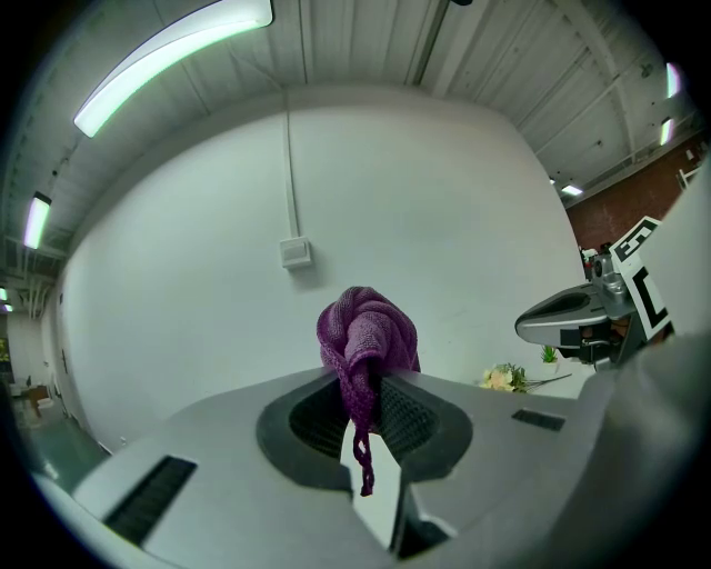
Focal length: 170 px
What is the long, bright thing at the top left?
A ceiling light
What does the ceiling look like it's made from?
It seems to be made of ribbed metal panels.
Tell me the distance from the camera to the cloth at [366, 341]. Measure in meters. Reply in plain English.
It's 0.097 meters away.
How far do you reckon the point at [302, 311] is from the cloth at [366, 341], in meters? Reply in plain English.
Approximately 0.446 meters.
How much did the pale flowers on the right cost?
Can't tell from the photo
